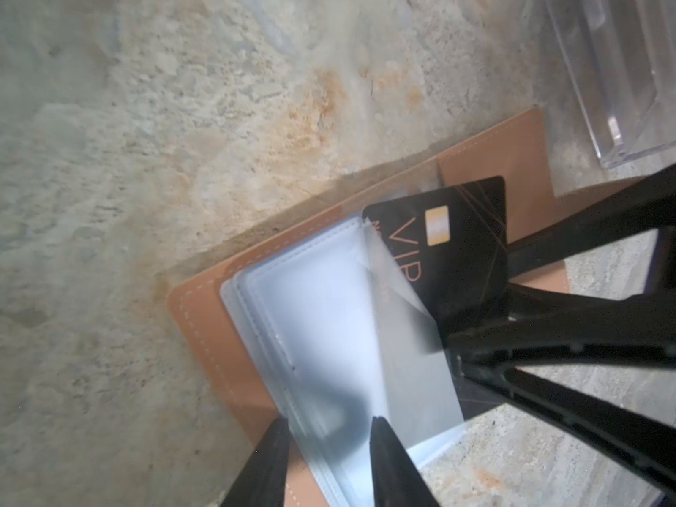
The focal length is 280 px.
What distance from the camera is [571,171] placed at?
0.146m

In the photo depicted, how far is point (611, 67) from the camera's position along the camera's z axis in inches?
5.89

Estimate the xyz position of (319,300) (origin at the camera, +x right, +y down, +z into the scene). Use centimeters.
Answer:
(-0.6, 1.5, 9.2)

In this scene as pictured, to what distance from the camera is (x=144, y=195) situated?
7.4 cm

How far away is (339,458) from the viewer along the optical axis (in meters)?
0.099

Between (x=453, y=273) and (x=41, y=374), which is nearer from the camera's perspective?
(x=41, y=374)

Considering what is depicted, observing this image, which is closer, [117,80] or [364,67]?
[117,80]

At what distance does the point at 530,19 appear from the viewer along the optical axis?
0.126 m

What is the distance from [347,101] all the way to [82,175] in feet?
0.250

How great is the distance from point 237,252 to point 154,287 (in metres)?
0.023

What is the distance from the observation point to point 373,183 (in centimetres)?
10.1

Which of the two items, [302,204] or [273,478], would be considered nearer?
[273,478]

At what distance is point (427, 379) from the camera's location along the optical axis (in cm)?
10.9

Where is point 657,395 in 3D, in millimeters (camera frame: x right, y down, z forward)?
(241, 101, 215)

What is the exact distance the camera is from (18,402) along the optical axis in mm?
65

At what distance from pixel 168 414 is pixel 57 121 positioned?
76mm

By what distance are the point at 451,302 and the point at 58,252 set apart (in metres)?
0.121
